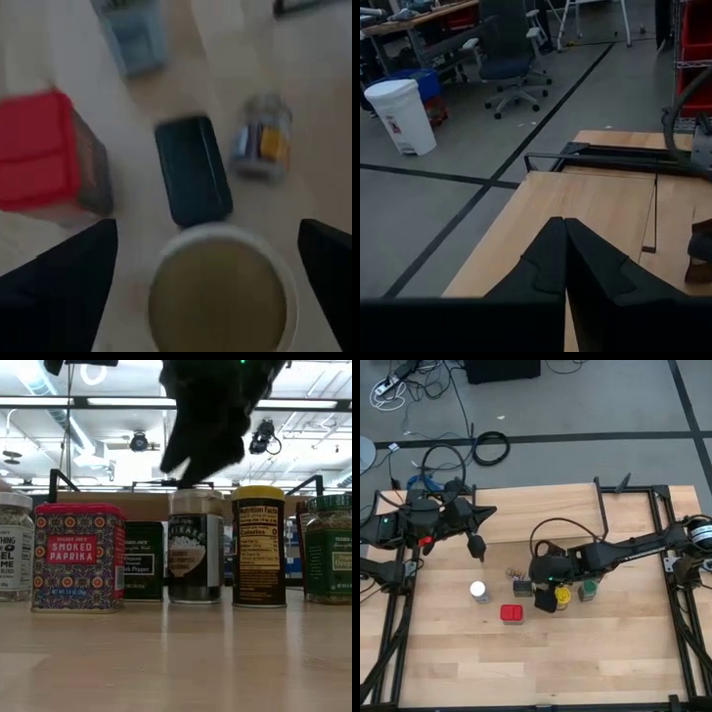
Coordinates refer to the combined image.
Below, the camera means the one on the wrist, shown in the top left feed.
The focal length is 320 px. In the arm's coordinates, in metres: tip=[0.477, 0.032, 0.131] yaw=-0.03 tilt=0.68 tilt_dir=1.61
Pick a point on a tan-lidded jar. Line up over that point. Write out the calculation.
Tan-lidded jar: at (223, 293)
Where the gripper would land: (206, 238)
Error right in the picture ≈ 0.007 m
Error up in the picture ≈ -0.021 m
Picture right, in the arm's axes = (cos(yaw), sin(yaw)) = (cos(-0.03), sin(-0.03)) = (1.000, -0.030)
Picture up, in the arm's axes = (-sin(yaw), cos(yaw)) = (0.030, 1.000)
Move = error right · picture right + error up · picture up = 0.007 · (1.000, -0.030) + (-0.021) · (0.030, 1.000) = (0.006, -0.021) m
New position = tip + move = (0.477, 0.032) + (0.006, -0.021) = (0.483, 0.011) m
Distance to move = √(0.006² + (-0.021)²) = 0.022 m
Lined up already (within 0.02 m)? 0.022 ≥ 0.02, so no
